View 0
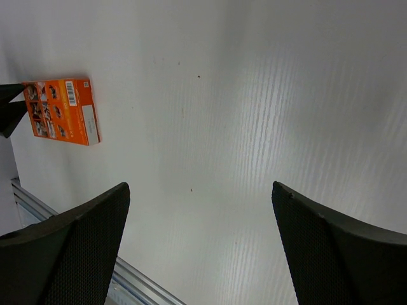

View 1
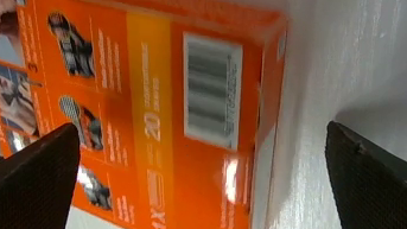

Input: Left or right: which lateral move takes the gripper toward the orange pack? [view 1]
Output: left
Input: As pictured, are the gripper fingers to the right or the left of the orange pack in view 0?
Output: right
